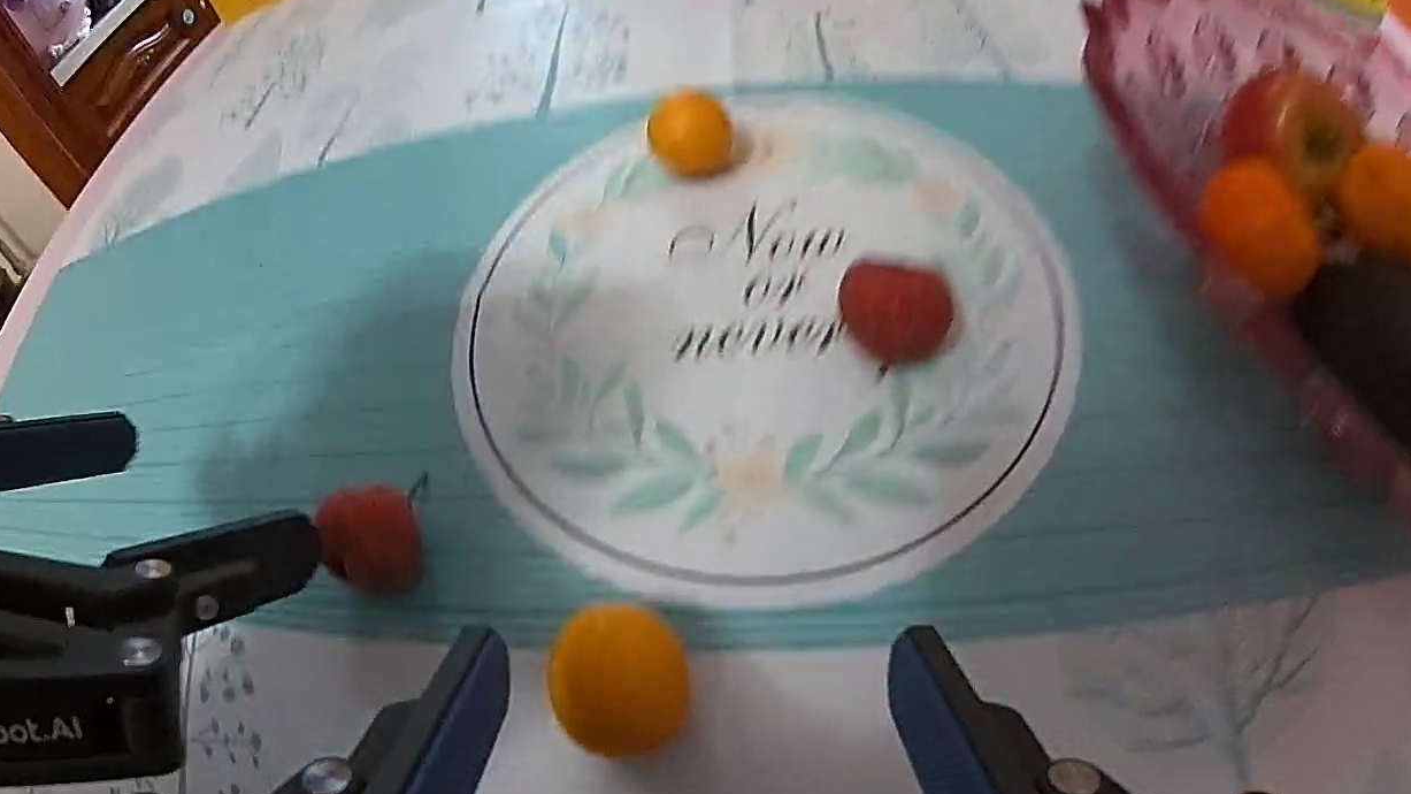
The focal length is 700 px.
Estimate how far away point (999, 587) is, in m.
0.164
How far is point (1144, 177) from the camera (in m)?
0.130
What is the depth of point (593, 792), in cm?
15.6
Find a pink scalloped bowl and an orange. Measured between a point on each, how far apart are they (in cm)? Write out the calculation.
Pink scalloped bowl: at (1149, 40), depth ≈ 18.2 cm
Orange: at (618, 681), depth ≈ 14.1 cm
Offset across the image ≈ 26.5 cm
Depth offset = 18.2 - 14.1 = 4.1 cm
Total distance = √(offset across the image² + depth offset²) = √(26.5² + 4.1²) = 26.8 cm
